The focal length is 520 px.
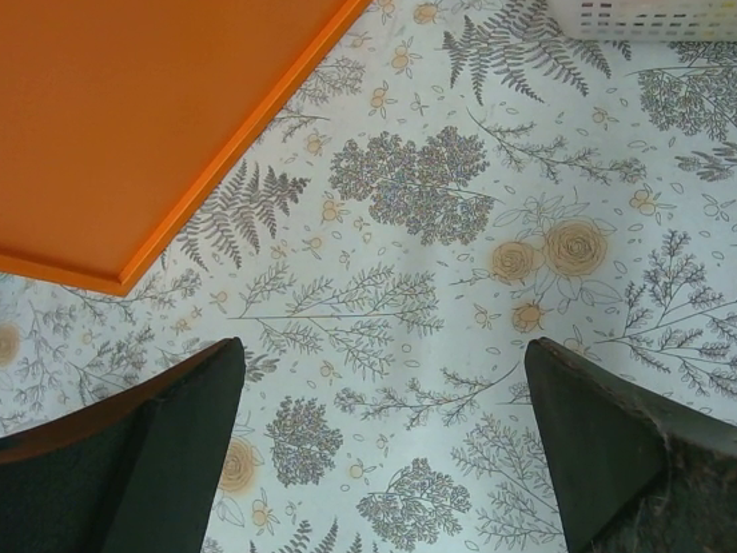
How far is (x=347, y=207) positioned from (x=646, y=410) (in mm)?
324

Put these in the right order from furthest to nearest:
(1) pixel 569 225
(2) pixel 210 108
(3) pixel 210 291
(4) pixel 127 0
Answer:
1. (3) pixel 210 291
2. (2) pixel 210 108
3. (1) pixel 569 225
4. (4) pixel 127 0

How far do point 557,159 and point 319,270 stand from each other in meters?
0.187

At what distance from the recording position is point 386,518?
34.3cm

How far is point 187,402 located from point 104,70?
28.3 centimetres

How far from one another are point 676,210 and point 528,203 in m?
0.092

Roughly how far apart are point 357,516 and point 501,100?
308 millimetres

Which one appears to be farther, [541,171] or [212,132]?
[212,132]

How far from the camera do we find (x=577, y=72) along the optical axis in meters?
0.361

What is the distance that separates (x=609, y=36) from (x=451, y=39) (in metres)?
0.114

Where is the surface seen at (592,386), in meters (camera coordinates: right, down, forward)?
(0.045, 0.022, 0.102)

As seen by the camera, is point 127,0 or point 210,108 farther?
point 210,108

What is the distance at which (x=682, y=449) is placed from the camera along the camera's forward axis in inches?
2.76

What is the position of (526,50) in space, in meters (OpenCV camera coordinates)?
(0.115, -0.165, 0.377)

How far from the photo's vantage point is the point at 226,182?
0.438 m

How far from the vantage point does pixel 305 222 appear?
40.7 centimetres

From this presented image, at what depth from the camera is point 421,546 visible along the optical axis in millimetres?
332

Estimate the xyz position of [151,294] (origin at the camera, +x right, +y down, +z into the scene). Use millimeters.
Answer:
(-180, 15, 440)

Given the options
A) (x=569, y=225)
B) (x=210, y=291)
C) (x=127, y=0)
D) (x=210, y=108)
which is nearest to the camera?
(x=127, y=0)

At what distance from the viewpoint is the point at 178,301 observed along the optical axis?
16.91 inches

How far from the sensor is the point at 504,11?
0.389m

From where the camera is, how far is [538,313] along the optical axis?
338mm

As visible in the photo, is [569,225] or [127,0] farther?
[569,225]
